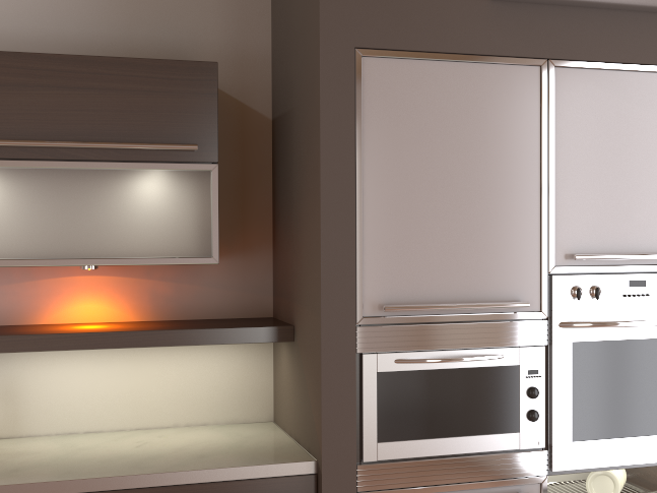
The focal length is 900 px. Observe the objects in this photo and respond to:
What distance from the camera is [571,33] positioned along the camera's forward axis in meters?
2.67

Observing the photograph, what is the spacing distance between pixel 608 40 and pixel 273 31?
3.51ft

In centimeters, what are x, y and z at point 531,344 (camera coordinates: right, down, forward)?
(60, 29, 265)

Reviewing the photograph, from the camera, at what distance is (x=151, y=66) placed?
261 centimetres

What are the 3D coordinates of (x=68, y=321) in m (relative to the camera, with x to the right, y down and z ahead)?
(-0.82, 0.24, 2.85)

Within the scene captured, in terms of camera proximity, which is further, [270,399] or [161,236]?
[270,399]

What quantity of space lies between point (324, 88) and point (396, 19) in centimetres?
29

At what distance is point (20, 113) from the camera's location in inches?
98.9

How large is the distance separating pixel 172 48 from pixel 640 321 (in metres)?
1.70

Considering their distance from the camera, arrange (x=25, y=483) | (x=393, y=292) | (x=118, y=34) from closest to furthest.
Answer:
1. (x=25, y=483)
2. (x=393, y=292)
3. (x=118, y=34)

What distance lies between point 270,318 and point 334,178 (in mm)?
699

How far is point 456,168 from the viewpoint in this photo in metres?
2.58

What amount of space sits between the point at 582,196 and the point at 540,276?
28 cm

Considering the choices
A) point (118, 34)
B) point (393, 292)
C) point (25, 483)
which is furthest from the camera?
point (118, 34)

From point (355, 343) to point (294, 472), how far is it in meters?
0.39

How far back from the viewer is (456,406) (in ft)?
8.46

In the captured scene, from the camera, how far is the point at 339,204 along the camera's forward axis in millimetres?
2474

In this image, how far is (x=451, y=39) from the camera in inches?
101

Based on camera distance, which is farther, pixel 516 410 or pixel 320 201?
pixel 516 410

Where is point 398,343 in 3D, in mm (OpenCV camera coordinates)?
(197, 271, 2529)

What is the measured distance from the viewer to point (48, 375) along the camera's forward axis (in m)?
2.84

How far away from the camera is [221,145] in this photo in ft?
9.80

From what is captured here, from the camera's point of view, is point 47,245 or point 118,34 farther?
point 118,34
